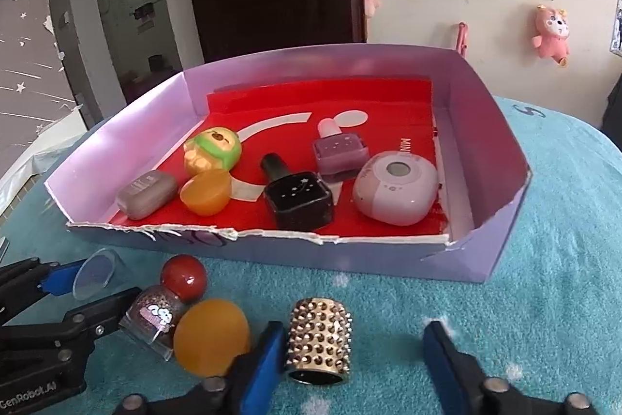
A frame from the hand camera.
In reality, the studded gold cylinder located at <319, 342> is 2.4 cm wide.
